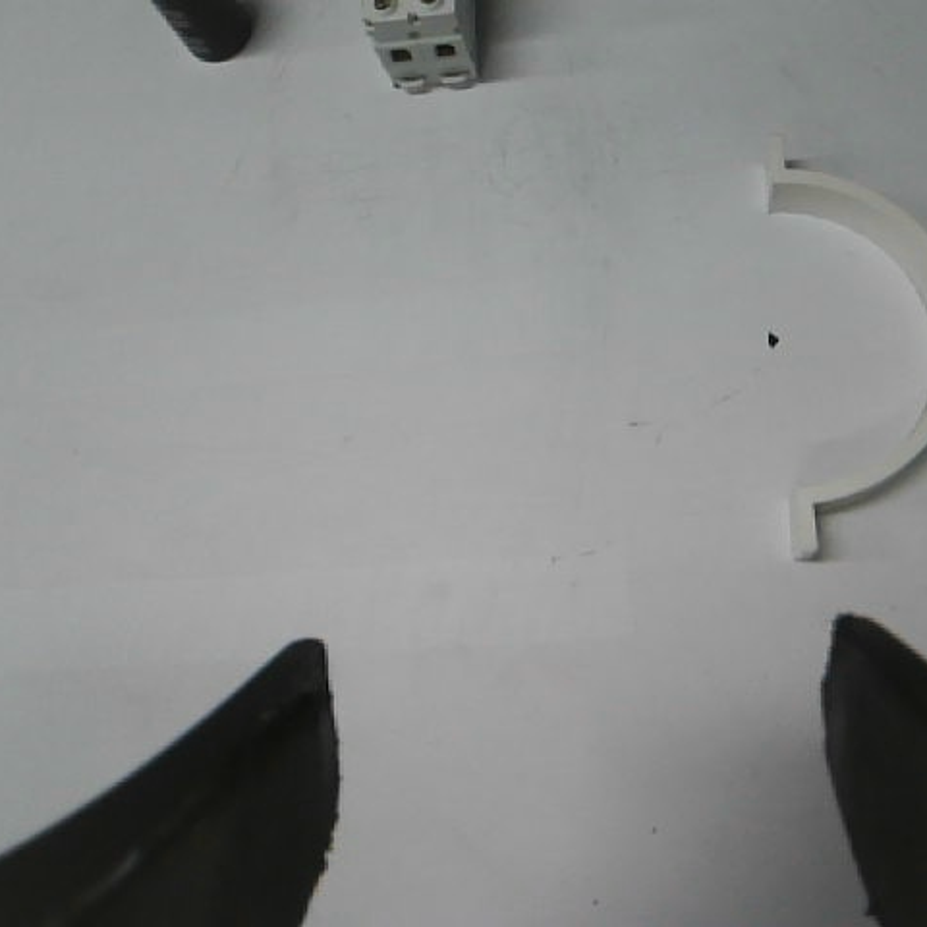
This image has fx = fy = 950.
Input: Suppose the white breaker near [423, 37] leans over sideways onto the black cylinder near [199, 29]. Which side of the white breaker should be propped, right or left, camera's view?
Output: left
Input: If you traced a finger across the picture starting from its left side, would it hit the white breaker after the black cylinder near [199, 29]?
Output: yes
